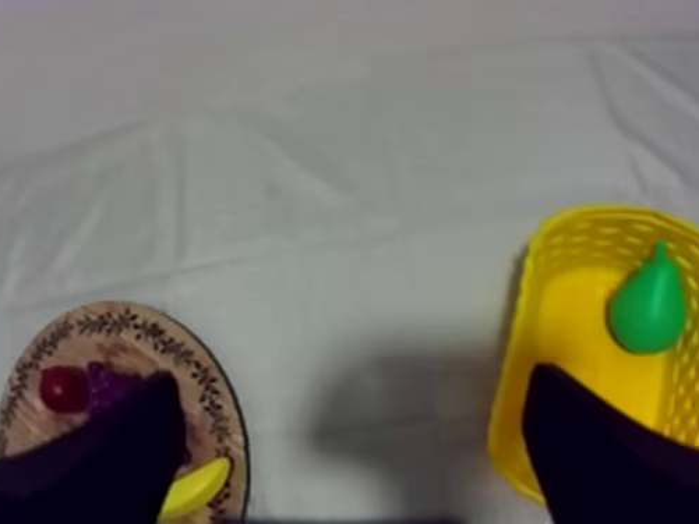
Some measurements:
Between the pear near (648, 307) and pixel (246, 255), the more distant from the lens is pixel (246, 255).
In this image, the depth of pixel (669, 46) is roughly 48.6 cm.
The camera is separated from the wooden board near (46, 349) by 49.9 cm.
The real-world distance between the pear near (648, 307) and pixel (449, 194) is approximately 19.9 cm.
